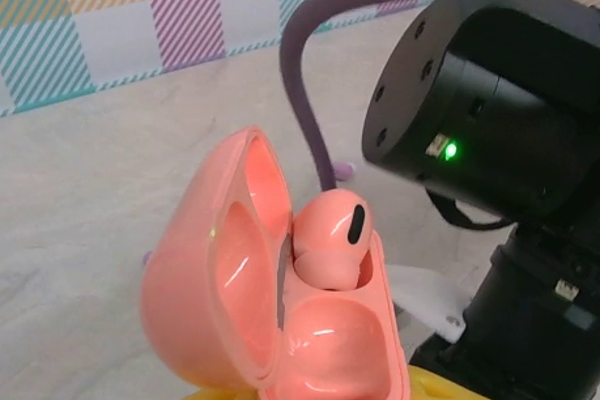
How wide is the seated earbud from the gripper's point of view?
14 millimeters
In the actual world, the seated earbud seen at (332, 228) is how far from the salmon-orange charging case seen at (218, 345)?
[A] 152 millimeters
[B] 38 millimeters
[C] 76 millimeters
B
Could you estimate how far the seated earbud is from the camera?
[A] 16 millimeters
[B] 92 millimeters
[C] 51 millimeters
[D] 28 millimeters
B
If I'm looking through this camera, how far away is the salmon-orange charging case?
[A] 32 millimeters
[B] 18 millimeters
[C] 10 millimeters
[D] 59 millimeters
D
